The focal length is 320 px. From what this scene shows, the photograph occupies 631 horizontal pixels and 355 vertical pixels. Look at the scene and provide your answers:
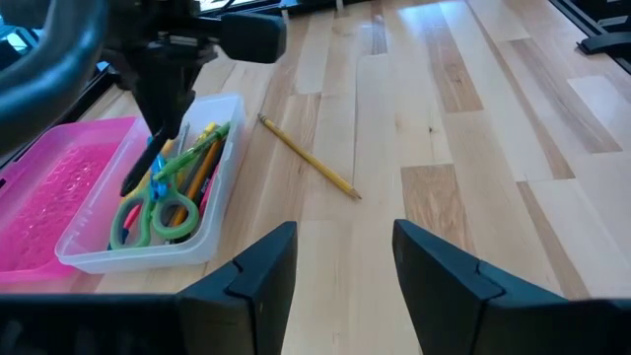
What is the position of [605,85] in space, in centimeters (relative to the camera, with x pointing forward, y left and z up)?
(32.0, -29.1, 9.7)

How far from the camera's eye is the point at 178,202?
0.29m

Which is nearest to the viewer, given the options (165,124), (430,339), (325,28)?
(430,339)

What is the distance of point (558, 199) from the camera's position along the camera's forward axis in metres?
0.24

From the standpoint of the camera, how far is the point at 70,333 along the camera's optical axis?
36mm

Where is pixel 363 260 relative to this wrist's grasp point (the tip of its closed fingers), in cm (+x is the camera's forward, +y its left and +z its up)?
(13.3, -2.4, -4.1)

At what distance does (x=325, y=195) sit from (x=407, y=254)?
205 millimetres

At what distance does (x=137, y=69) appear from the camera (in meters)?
0.23

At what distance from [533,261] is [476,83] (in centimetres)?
22.7

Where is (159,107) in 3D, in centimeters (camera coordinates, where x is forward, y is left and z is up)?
(24.9, 12.4, 5.7)

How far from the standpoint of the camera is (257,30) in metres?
0.21

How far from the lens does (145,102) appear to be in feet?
0.80

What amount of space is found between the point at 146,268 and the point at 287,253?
0.24m

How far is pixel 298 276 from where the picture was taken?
245mm

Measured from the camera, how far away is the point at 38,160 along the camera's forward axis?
386mm

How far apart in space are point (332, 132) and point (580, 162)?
0.739ft

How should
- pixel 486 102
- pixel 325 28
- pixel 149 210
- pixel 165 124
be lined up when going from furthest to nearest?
pixel 325 28
pixel 486 102
pixel 149 210
pixel 165 124

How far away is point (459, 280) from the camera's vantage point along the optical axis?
6.5cm

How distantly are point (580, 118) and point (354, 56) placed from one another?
0.938 feet

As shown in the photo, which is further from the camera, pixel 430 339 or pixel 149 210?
pixel 149 210

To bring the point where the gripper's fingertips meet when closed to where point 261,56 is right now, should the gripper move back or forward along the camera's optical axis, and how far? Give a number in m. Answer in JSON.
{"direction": "forward", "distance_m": 0.103}

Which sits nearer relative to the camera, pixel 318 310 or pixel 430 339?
pixel 430 339

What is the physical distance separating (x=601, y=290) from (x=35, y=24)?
0.40 m

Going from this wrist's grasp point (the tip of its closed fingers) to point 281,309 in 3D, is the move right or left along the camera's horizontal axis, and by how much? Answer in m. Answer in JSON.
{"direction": "left", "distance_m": 0.020}

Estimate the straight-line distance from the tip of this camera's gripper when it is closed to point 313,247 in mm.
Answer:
155

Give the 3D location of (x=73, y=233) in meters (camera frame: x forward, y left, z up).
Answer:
(0.269, 0.208, -0.044)

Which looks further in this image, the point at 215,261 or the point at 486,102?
the point at 486,102
